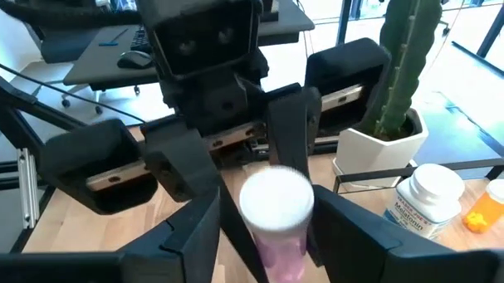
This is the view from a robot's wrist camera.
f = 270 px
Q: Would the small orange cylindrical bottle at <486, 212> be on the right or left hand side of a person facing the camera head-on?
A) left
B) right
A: A
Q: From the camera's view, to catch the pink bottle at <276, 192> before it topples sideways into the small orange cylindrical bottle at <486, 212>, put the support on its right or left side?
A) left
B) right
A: B
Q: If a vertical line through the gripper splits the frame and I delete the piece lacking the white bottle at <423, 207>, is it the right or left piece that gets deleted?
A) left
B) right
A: A
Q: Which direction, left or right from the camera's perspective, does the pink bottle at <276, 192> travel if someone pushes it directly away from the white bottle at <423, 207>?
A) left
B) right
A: A
